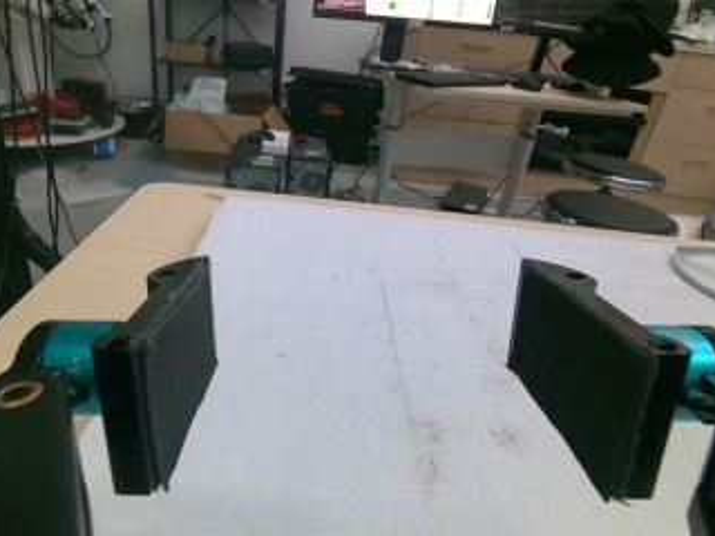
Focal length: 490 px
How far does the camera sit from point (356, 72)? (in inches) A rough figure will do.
Roughly 113 in.
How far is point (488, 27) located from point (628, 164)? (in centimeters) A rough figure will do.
Roughly 69 cm.
